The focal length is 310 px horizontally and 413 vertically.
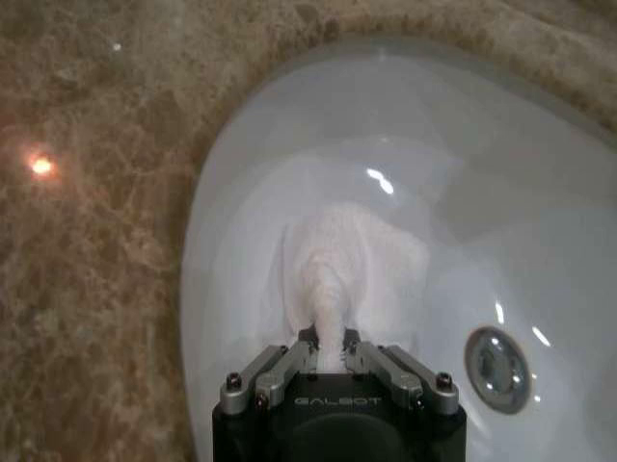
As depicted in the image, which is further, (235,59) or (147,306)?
(235,59)

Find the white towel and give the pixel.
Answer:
(352,260)

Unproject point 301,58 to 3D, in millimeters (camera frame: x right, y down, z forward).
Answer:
(-8, -93, 219)

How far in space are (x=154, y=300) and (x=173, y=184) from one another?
46mm

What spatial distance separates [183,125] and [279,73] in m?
0.08

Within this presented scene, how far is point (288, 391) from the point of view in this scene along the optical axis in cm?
13.0

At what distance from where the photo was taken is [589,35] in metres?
0.24

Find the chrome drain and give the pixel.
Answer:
[496, 355]

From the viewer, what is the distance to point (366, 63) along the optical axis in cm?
23.5

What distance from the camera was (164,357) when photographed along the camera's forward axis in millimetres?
118

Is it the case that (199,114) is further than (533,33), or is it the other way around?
(533,33)

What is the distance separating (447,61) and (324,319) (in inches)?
7.41

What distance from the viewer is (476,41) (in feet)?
0.80

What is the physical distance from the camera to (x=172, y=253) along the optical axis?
136 millimetres

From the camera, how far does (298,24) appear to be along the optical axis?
21.5 centimetres

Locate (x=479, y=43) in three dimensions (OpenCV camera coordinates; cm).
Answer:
(13.2, -11.3, 24.5)

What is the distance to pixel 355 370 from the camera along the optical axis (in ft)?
0.52

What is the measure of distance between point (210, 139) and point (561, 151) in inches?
10.38

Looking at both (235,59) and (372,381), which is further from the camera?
(235,59)
